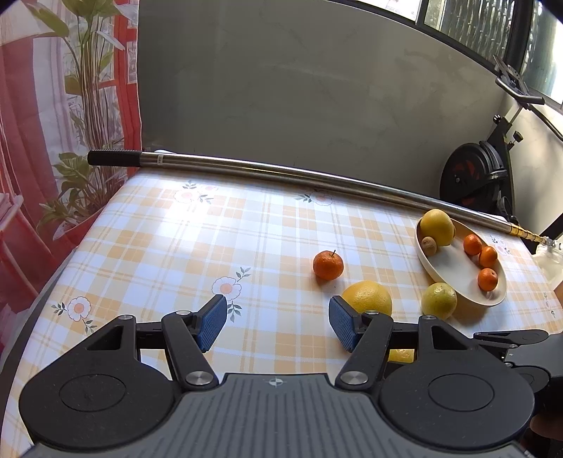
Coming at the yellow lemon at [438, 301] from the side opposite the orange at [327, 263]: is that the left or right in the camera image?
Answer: Right.
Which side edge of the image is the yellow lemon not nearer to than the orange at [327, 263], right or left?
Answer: Left.
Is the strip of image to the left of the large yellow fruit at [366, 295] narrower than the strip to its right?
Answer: No.
